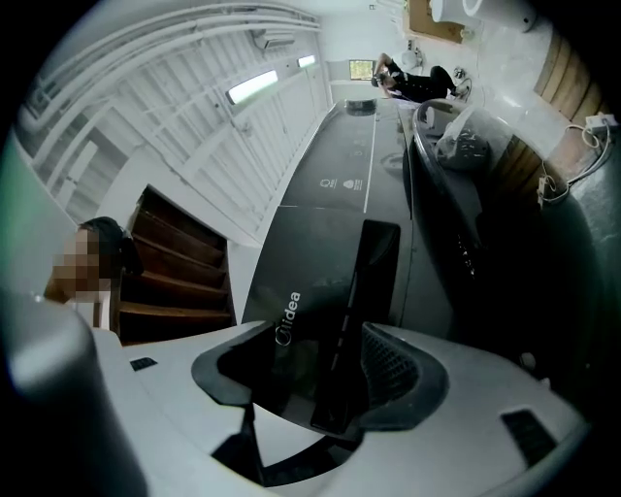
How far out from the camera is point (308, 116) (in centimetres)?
353.7

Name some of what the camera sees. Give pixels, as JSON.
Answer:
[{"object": "black vertical strip", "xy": [361, 282]}]

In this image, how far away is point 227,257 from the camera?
6.217 ft

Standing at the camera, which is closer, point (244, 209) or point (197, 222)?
point (197, 222)

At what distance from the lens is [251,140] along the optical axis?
2.05 metres

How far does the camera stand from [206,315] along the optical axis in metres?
1.20

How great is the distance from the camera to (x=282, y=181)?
327.0 cm

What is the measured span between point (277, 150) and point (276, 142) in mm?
194

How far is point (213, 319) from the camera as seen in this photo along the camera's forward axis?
129.4cm

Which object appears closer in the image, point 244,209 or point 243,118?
point 243,118

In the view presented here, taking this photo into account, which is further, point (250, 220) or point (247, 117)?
point (250, 220)

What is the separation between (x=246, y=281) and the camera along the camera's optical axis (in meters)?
1.78

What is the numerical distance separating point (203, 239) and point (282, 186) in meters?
2.25

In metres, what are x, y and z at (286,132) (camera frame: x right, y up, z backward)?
(-0.636, 2.736, -2.893)

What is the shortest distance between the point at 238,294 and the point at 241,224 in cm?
101.5

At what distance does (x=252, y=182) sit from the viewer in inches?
94.03

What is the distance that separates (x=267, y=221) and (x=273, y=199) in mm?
551

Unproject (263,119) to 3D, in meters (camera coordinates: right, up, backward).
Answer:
(-0.927, 2.378, -2.110)
